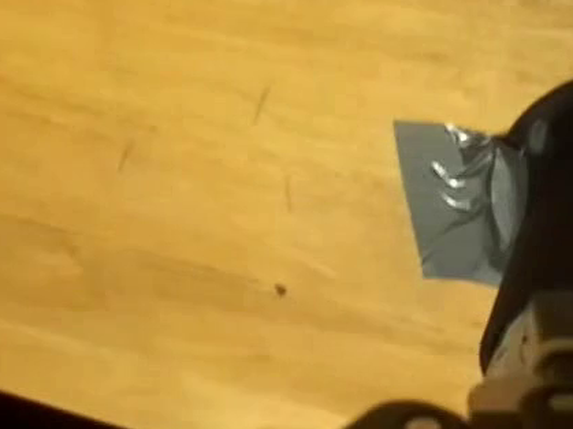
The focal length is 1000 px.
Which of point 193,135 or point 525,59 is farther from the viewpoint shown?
point 193,135

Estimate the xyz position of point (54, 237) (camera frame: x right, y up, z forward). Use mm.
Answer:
(-93, -9, 424)

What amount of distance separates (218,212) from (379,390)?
4.16 inches

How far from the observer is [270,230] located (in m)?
0.366

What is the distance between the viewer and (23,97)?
368mm

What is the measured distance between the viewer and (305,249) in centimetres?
36.6

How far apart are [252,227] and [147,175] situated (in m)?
0.042

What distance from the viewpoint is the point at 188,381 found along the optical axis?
470 millimetres

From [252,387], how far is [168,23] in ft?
0.636

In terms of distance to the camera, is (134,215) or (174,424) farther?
(174,424)

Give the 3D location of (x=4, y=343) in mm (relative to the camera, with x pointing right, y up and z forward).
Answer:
(-134, -63, 509)

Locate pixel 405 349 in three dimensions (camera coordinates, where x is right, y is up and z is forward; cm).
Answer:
(4.6, -5.2, 38.6)

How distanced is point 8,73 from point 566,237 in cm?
21.1

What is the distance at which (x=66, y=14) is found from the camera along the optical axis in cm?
32.9

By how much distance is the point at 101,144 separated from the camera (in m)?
0.369

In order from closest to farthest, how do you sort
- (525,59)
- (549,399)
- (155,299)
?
(549,399) → (525,59) → (155,299)

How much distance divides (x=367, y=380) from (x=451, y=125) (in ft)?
0.495

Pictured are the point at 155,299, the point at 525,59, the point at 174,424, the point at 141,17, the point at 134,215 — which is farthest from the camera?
the point at 174,424

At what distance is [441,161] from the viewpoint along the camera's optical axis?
307 mm

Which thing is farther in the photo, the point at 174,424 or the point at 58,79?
the point at 174,424

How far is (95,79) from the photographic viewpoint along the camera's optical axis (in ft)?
1.134

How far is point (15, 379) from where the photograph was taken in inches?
21.08

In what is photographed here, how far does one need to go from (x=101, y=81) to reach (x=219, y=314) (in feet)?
0.386
